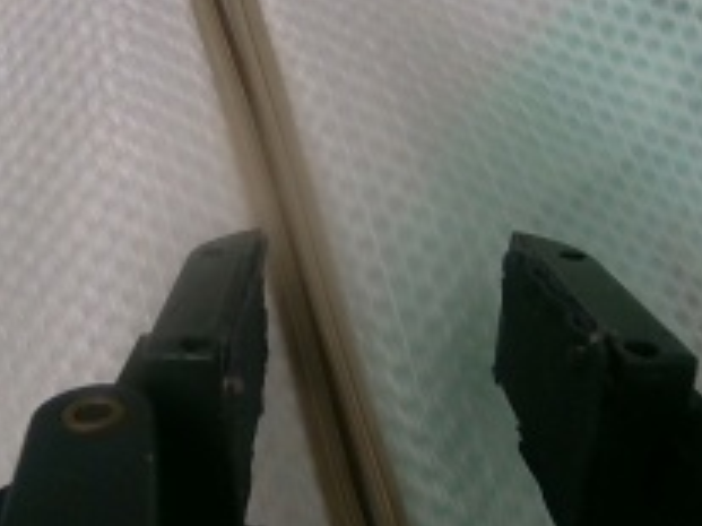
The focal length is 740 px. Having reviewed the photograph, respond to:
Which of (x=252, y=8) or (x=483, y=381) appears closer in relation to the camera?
(x=483, y=381)

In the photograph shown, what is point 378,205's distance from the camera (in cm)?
13.6

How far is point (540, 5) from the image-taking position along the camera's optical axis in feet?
0.484

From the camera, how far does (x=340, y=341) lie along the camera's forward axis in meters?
0.129

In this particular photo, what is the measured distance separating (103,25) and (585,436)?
115 millimetres

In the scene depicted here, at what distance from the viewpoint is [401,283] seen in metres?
0.130

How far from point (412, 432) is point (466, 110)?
6.2 cm

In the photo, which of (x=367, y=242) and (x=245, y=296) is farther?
(x=367, y=242)

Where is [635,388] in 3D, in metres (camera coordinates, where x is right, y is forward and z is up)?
(0.029, 0.076, -0.013)

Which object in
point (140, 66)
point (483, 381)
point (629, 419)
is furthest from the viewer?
point (140, 66)

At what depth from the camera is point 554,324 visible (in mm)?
88

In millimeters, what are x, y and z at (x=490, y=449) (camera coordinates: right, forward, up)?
(21, 116, -29)

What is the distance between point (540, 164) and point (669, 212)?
0.025 metres

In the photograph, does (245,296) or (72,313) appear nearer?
(245,296)

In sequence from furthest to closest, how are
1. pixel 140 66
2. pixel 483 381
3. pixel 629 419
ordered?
pixel 140 66 → pixel 483 381 → pixel 629 419

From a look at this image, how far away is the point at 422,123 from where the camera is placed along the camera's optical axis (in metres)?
0.141

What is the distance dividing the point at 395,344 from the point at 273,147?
4.4 cm

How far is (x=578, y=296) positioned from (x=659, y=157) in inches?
2.59

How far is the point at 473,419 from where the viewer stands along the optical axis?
117mm

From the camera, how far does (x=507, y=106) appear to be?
0.143 meters

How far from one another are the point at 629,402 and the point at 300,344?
0.060 meters

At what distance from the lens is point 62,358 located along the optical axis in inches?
4.51

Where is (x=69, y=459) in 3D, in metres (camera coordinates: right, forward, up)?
(-0.024, 0.062, -0.017)
